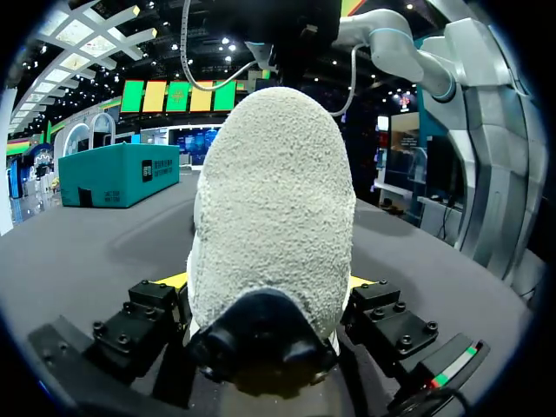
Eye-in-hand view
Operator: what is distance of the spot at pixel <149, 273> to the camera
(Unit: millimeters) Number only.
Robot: 141
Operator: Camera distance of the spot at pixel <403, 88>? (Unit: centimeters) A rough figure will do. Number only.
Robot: 319
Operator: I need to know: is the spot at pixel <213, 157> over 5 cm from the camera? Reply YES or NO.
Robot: YES
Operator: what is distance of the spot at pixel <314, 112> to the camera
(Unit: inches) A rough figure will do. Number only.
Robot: 3
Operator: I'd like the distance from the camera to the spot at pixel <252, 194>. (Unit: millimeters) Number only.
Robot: 63
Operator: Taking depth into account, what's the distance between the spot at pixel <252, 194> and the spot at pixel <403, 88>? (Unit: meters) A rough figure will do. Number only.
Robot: 5.76
